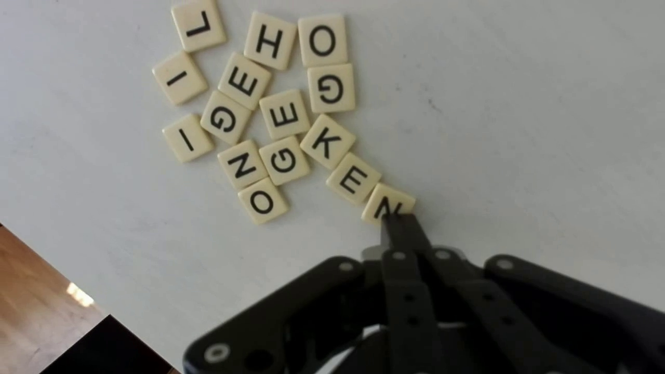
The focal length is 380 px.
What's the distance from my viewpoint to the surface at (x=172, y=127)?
Roughly 17.6 centimetres from the viewpoint.
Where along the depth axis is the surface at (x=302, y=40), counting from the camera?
It's roughly 15.6 centimetres from the lens.
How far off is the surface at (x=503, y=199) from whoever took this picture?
Approximately 16.6 centimetres.
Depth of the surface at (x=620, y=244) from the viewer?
Around 16.5 centimetres.
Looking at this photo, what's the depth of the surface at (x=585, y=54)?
14.4 centimetres.
